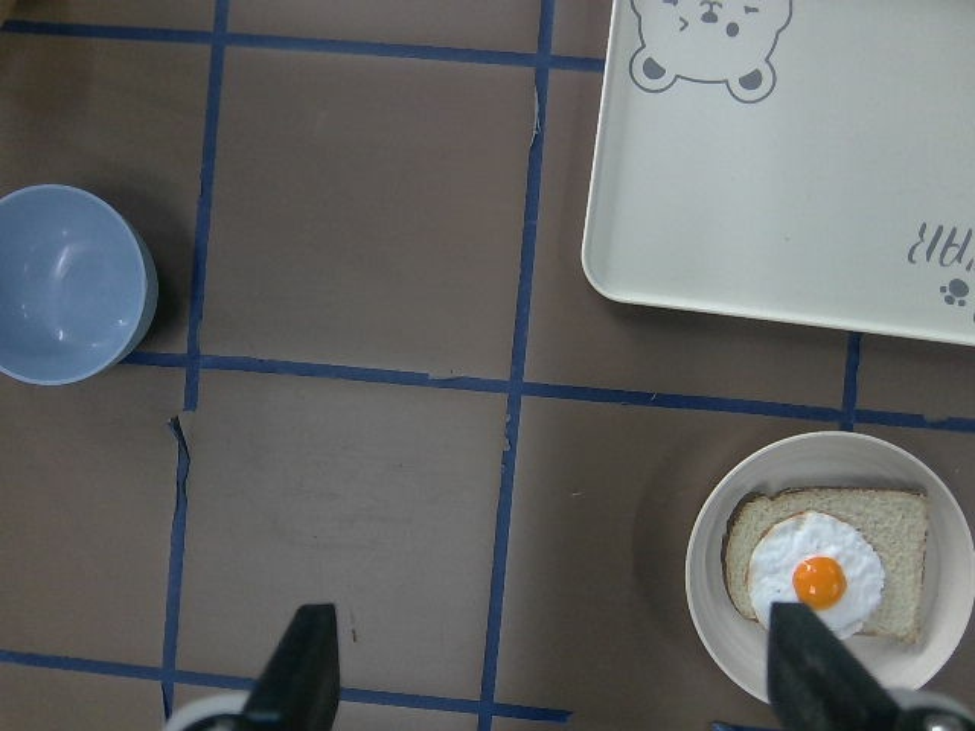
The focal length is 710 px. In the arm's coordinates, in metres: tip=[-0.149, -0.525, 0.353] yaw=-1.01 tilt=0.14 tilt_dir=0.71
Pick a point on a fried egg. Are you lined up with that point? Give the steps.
Fried egg: pixel (814, 559)
Spot straight below the gripper: (524, 461)
Offset right in the image ~ 0.196 m
Offset up in the image ~ -0.068 m
Image right, in the arm's axes = (cos(yaw), sin(yaw)) = (cos(-1.01), sin(-1.01)) = (0.532, -0.847)
Image up, in the arm's axes = (-sin(yaw), cos(yaw)) = (0.847, 0.532)
Move = offset right * image right + offset up * image up = 0.196 * (0.532, -0.847) + (-0.068) * (0.847, 0.532) = (0.047, -0.202) m
Goal = tip + move = (-0.149, -0.525) + (0.047, -0.202) = (-0.102, -0.727) m
Length of the move = sqrt(0.047**2 + (-0.202)**2) = 0.207 m
Lined up (within 0.02 m)? 0.207 >= 0.02, so no
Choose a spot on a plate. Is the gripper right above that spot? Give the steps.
Plate: pixel (820, 457)
Spot straight below the gripper: (524, 461)
Offset right in the image ~ 0.208 m
Offset up in the image ~ 0.000 m
Image right, in the arm's axes = (cos(yaw), sin(yaw)) = (cos(-1.01), sin(-1.01)) = (0.532, -0.847)
Image up, in the arm's axes = (-sin(yaw), cos(yaw)) = (0.847, 0.532)
Move = offset right * image right + offset up * image up = 0.208 * (0.532, -0.847) + 0.000 * (0.847, 0.532) = (0.111, -0.176) m
Goal = tip + move = (-0.149, -0.525) + (0.111, -0.176) = (-0.038, -0.701) m
Length of the move = sqrt(0.111**2 + (-0.176)**2) = 0.208 m
Lined up (within 0.02 m)? 0.208 >= 0.02, so no
